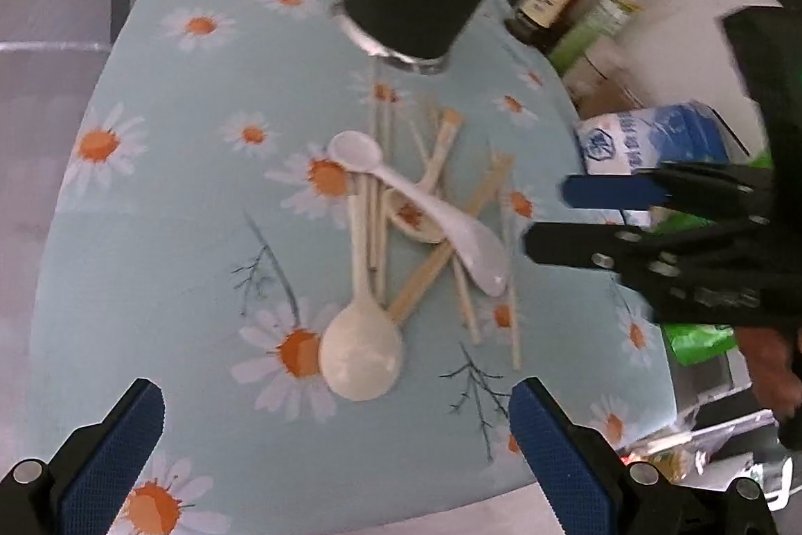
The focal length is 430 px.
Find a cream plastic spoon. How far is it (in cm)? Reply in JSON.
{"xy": [483, 256], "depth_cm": 24.2}
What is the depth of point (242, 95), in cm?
25.2
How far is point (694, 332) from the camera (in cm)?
29.6
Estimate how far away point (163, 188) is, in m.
0.20
